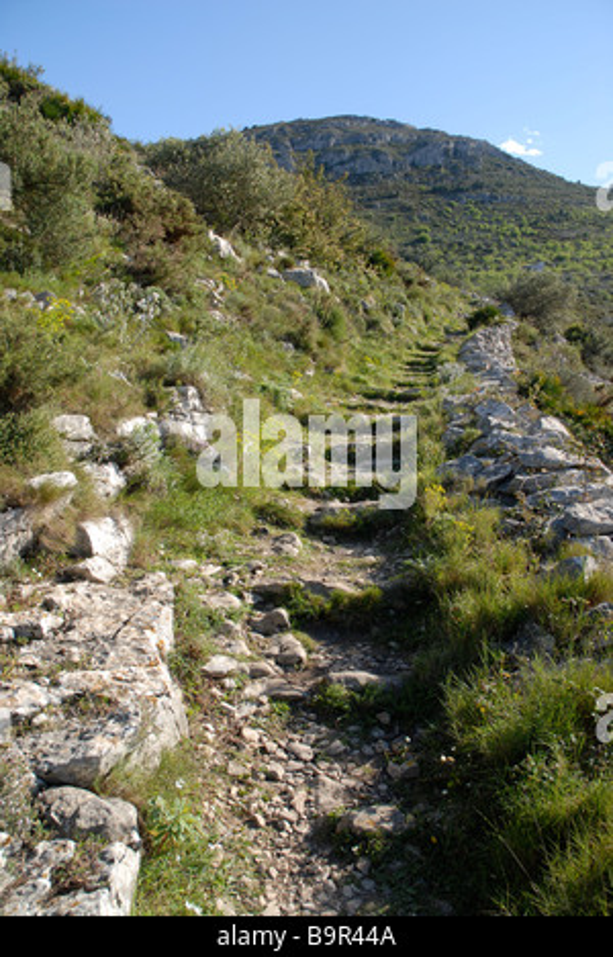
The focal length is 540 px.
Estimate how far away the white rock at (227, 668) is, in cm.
354.8
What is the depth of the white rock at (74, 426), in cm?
452.3
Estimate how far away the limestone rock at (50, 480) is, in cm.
379.9
